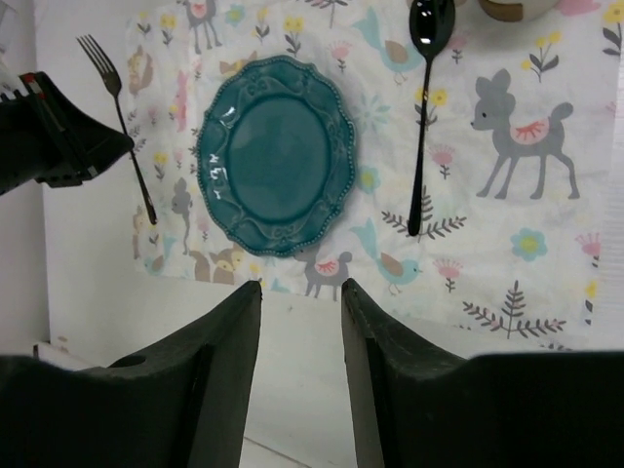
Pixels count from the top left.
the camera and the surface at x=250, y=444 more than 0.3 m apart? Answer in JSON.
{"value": true}
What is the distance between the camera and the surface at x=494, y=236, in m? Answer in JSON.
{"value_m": 0.316}
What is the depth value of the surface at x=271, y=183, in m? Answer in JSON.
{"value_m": 0.421}
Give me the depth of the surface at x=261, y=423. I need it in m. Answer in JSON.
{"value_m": 0.469}
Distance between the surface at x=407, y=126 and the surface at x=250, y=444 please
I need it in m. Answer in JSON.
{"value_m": 0.418}
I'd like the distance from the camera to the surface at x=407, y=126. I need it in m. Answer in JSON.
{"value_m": 0.343}
